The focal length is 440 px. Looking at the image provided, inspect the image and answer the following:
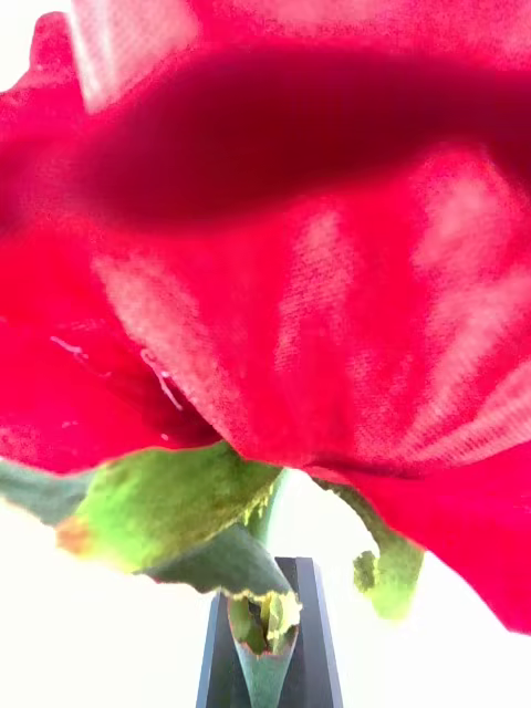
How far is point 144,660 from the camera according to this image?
185 mm

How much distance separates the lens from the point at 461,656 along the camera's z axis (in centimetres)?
19.3

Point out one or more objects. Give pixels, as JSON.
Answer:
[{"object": "rose", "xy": [299, 276]}]
